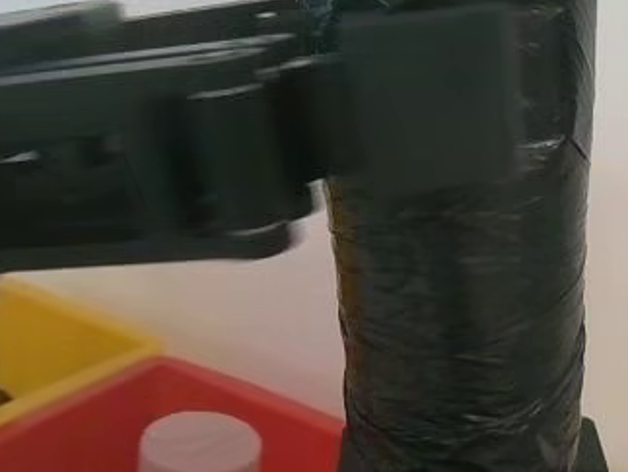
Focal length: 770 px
Range to the spot at (607, 414)? Don't use digits.
=> Thirty-six centimetres.
which is deeper the spot at (446, 346) or the spot at (20, 41)
=> The spot at (446, 346).
depth of the garbage bag at (465, 269)
Don't use digits.
=> Eleven centimetres.
